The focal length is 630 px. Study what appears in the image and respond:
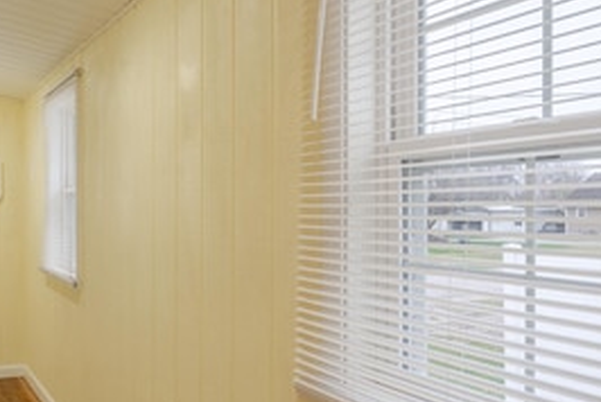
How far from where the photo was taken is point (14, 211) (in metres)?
4.64

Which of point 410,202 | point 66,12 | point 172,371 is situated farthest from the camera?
point 66,12

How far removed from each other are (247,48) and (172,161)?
1.96 ft

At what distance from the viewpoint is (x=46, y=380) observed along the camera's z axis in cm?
394

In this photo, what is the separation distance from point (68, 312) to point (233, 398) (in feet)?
6.71

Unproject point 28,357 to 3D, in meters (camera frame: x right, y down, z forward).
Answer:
(-2.07, 1.20, 4.46)

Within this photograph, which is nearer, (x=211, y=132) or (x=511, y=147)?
(x=511, y=147)

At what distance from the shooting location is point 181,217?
6.98ft

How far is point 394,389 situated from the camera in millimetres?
1271

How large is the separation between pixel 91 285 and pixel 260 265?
1703mm

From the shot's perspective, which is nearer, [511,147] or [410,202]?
[511,147]

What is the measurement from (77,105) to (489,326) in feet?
8.89

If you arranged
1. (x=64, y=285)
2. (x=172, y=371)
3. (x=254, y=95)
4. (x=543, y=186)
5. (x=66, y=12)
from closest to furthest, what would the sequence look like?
(x=543, y=186), (x=254, y=95), (x=172, y=371), (x=66, y=12), (x=64, y=285)

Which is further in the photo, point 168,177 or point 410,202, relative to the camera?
point 168,177

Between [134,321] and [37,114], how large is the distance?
237 cm

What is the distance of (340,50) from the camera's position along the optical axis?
1408 mm

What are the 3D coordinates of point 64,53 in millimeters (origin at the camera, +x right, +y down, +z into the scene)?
(-1334, -834, 3362)

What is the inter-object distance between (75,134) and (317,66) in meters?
2.31

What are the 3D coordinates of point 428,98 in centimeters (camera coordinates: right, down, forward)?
(23, -19, 126)

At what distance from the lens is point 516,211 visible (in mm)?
1064

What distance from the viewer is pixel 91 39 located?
3.06 meters

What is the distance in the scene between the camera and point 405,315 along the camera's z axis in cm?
130

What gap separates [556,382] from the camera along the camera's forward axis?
1010 millimetres
